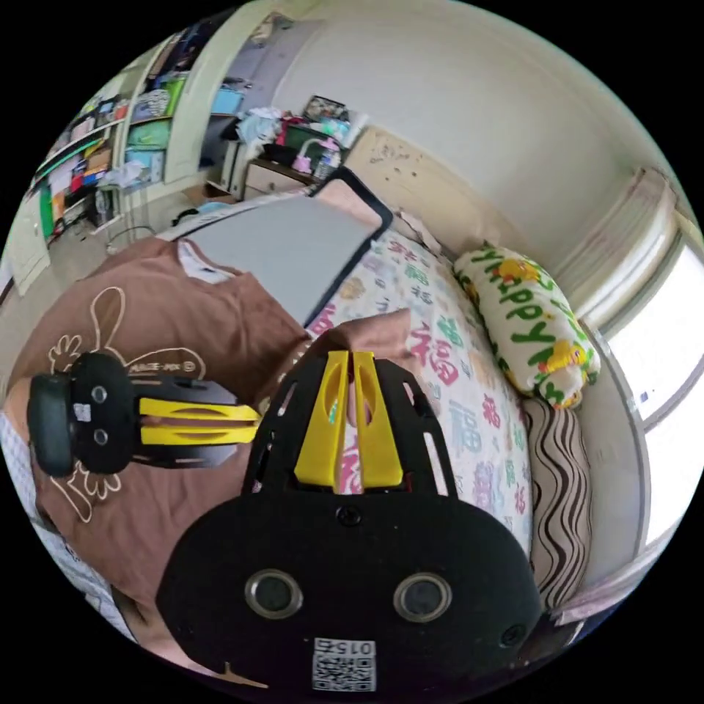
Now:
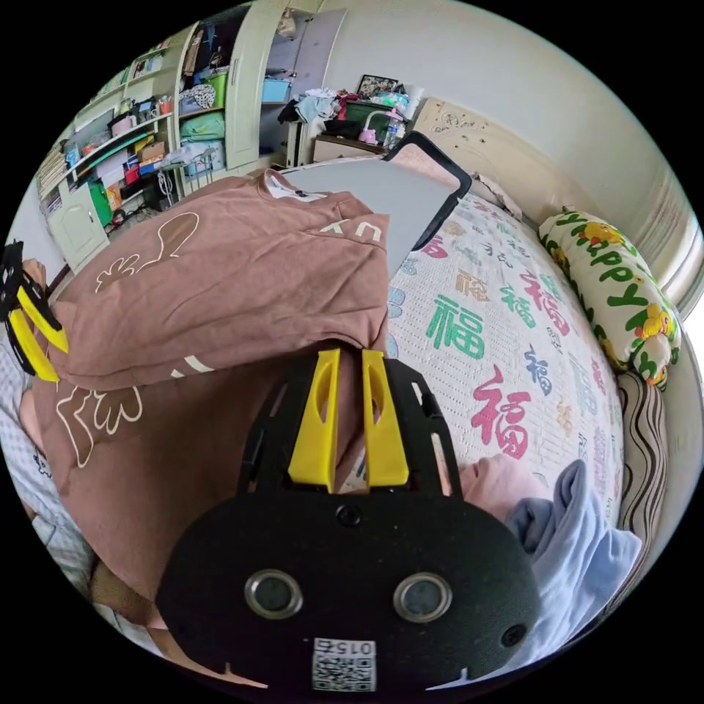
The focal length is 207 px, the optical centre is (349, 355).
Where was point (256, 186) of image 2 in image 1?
[171, 257]
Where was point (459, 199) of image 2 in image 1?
[373, 243]
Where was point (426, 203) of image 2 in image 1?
[333, 259]
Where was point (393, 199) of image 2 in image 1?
[299, 261]
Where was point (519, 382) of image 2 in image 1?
hidden
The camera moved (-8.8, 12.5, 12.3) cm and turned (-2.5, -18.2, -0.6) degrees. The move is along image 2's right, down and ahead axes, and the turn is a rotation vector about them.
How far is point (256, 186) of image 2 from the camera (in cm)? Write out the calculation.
In image 1: (171, 257)
Lens distortion: too large to triangulate
Depth by eye ≈ 36.3 cm
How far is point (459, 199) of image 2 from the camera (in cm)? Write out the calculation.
In image 1: (373, 243)
Lens distortion: too large to triangulate
Depth by eye ≈ 77.2 cm
